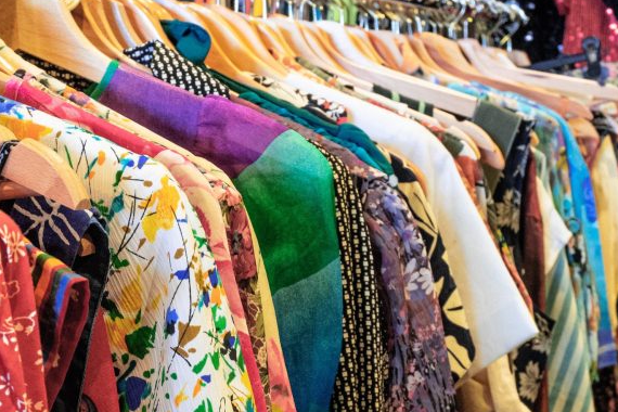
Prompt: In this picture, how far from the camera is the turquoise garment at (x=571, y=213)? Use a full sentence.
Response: The range from the camera to the turquoise garment at (x=571, y=213) is 209.0 centimetres.

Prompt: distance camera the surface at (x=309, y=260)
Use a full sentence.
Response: The distance between the lens and the surface at (x=309, y=260) is 148.3 centimetres.

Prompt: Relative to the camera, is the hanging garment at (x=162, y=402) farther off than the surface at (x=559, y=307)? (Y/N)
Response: N

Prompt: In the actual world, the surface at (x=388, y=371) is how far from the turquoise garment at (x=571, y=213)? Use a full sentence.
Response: Measured in 3D, the distance from the surface at (x=388, y=371) to the turquoise garment at (x=571, y=213) is 61.2 centimetres.

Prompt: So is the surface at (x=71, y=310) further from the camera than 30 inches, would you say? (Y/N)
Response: Y

